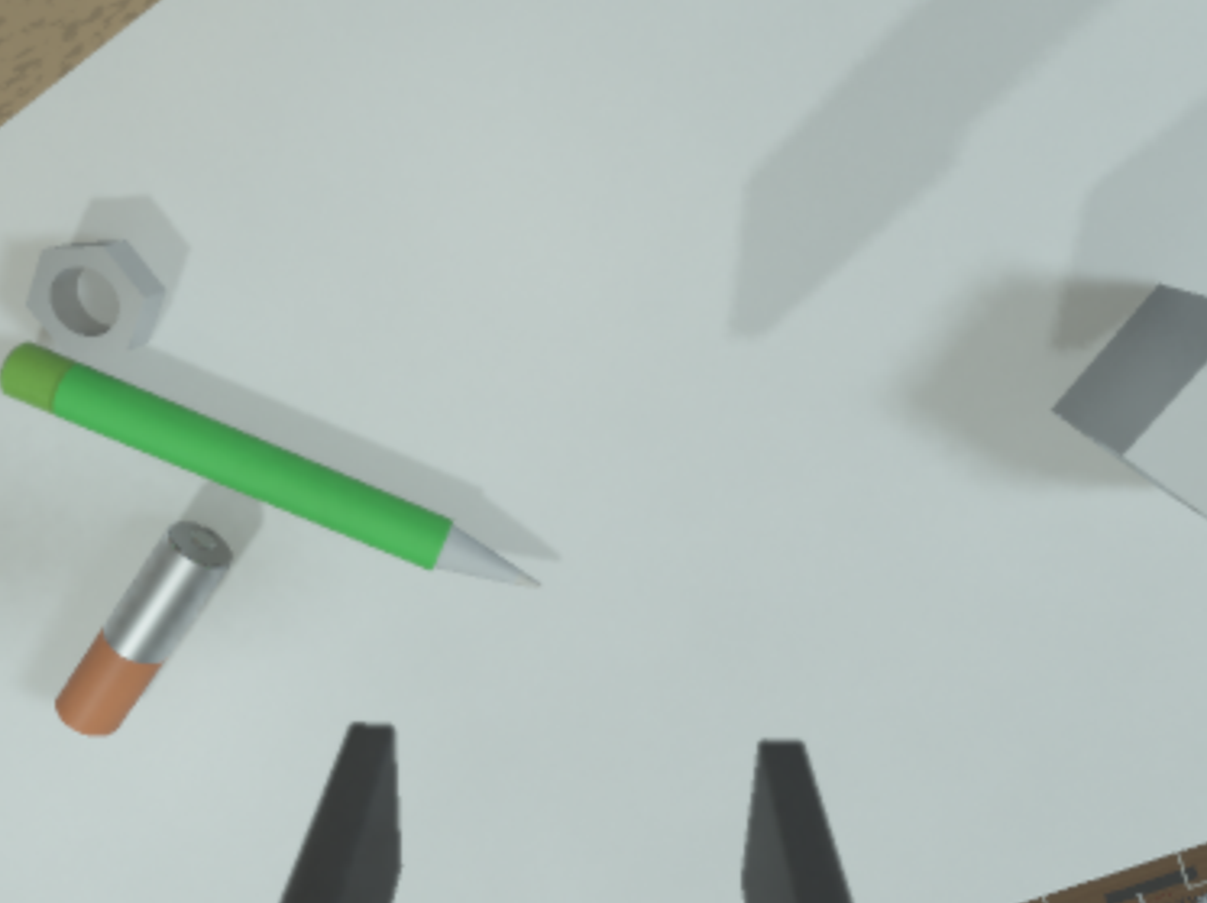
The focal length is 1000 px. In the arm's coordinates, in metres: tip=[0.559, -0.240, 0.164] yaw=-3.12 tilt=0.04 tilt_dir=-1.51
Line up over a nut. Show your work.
Nut: pixel (66, 302)
Going straight down, the gripper lands at: (583, 565)
Gap right in the picture ≈ -0.099 m
Gap up in the picture ≈ 0.051 m
Picture right, in the arm's axes = (cos(yaw), sin(yaw)) = (cos(-3.12), sin(-3.12)) = (-1.000, -0.022)
Picture up, in the arm's axes = (-sin(yaw), cos(yaw)) = (0.022, -1.000)
Move = gap right × picture right + gap up × picture up = -0.099 × (-1.000, -0.022) + 0.051 × (0.022, -1.000) = (0.100, -0.049) m
New position = tip + move = (0.559, -0.240) + (0.100, -0.049) = (0.659, -0.289) m
Length of the move = √(0.100² + (-0.049)²) = 0.111 m
Lined up already (within 0.02 m)? 0.111 ≥ 0.02, so no
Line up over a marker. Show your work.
Marker: pixel (247, 464)
Going straight down, the gripper lands at: (583, 565)
Gap right in the picture ≈ -0.066 m
Gap up in the picture ≈ 0.022 m
Picture right, in the arm's axes = (cos(yaw), sin(yaw)) = (cos(-3.12), sin(-3.12)) = (-1.000, -0.022)
Picture up, in the arm's axes = (-sin(yaw), cos(yaw)) = (0.022, -1.000)
Move = gap right × picture right + gap up × picture up = -0.066 × (-1.000, -0.022) + 0.022 × (0.022, -1.000) = (0.066, -0.021) m
New position = tip + move = (0.559, -0.240) + (0.066, -0.021) = (0.625, -0.261) m
Length of the move = √(0.066² + (-0.021)²) = 0.069 m
Lined up already (within 0.02 m)? 0.069 ≥ 0.02, so no
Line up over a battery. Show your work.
Battery: pixel (143, 629)
Going straight down, the gripper lands at: (583, 565)
Gap right in the picture ≈ -0.088 m
Gap up in the picture ≈ -0.012 m
Picture right, in the arm's axes = (cos(yaw), sin(yaw)) = (cos(-3.12), sin(-3.12)) = (-1.000, -0.022)
Picture up, in the arm's axes = (-sin(yaw), cos(yaw)) = (0.022, -1.000)
Move = gap right × picture right + gap up × picture up = -0.088 × (-1.000, -0.022) + (-0.012) × (0.022, -1.000) = (0.088, 0.014) m
New position = tip + move = (0.559, -0.240) + (0.088, 0.014) = (0.647, -0.226) m
Length of the move = √(0.088² + 0.014²) = 0.089 m
Lined up already (within 0.02 m)? 0.089 ≥ 0.02, so no
